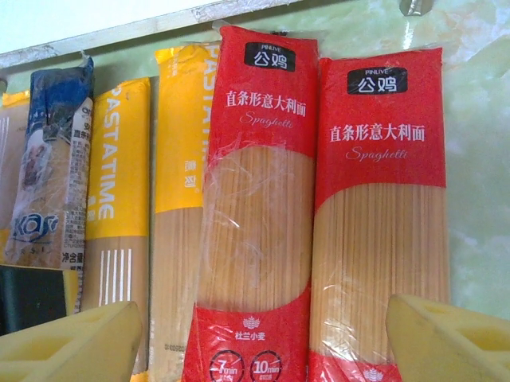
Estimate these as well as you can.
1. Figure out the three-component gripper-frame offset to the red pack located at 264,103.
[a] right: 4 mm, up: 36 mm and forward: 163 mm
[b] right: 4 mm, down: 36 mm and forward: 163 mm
[a] right: 4 mm, up: 36 mm and forward: 163 mm
